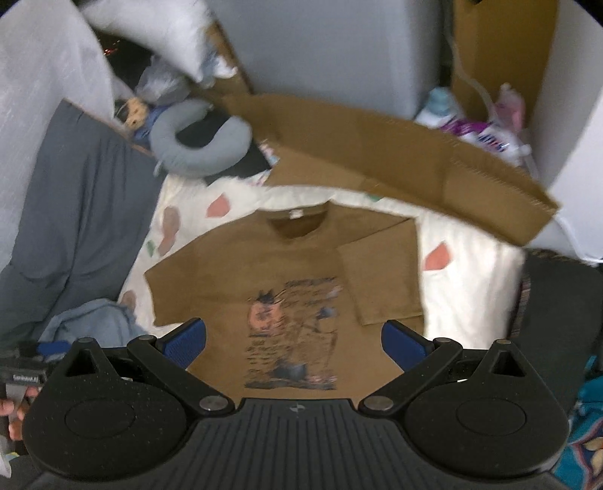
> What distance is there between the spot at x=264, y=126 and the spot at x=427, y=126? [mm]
Around 503 mm
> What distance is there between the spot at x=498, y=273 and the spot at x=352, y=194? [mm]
Around 396 mm
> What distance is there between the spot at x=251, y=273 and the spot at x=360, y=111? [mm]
Around 447 mm
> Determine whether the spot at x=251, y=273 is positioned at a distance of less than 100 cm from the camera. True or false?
True
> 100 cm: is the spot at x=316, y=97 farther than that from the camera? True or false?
False
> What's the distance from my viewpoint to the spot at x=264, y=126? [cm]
Around 79.0 cm
